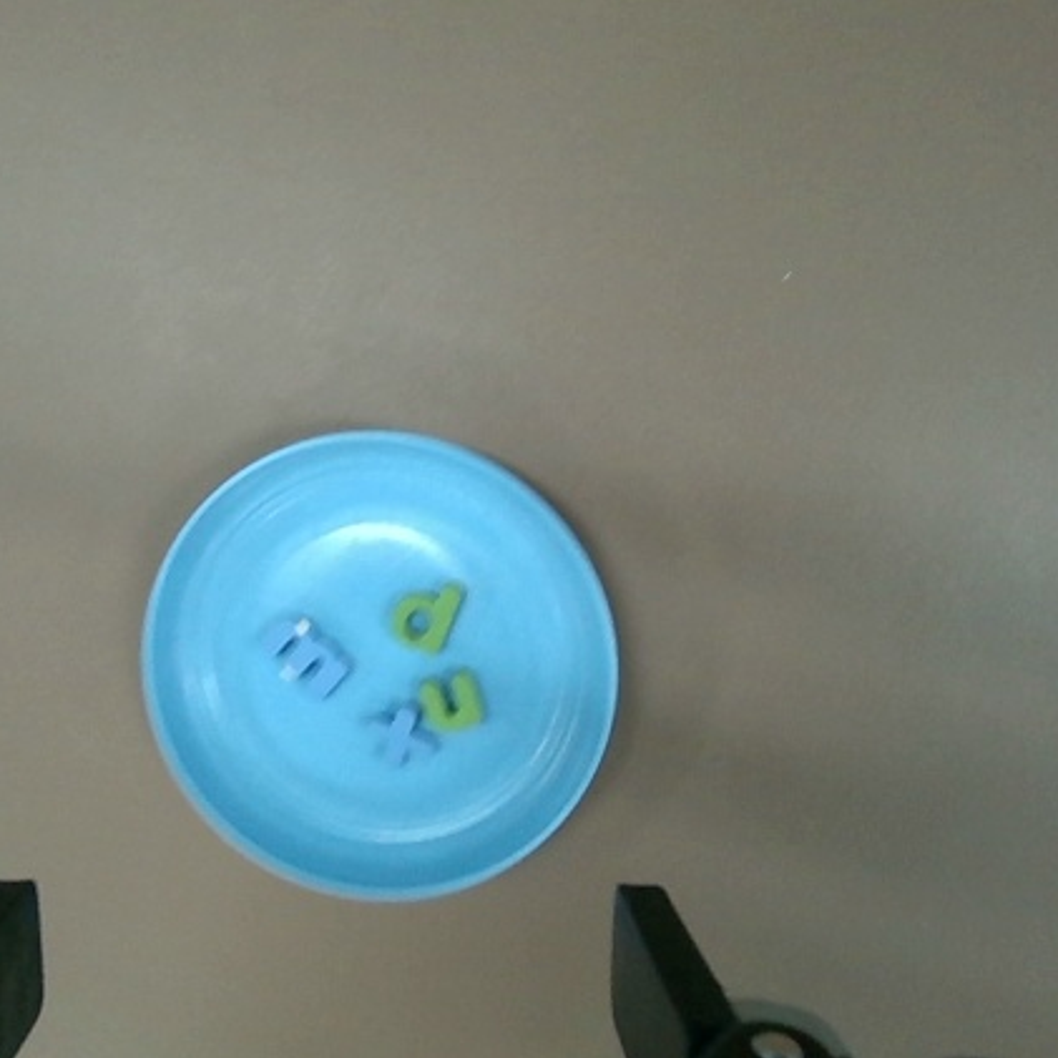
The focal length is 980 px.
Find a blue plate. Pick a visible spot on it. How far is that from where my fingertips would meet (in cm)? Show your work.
Where the fingertips would meet: pixel (326, 939), depth ≈ 16.4 cm
Blue plate: pixel (383, 659), depth ≈ 42.4 cm
Forward = object depth − fingertip depth = 42.4 − 16.4 = 26.0 cm
Right of the fingertips ≈ 0.9 cm
Down from the fingertips ≈ -2.4 cm
Distance = √(forward² + right² + down²) = √(26.0² + 0.9² + (-2.4)²) = 26.1 cm
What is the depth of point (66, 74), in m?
0.407
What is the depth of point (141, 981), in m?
0.473
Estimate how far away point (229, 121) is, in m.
0.400
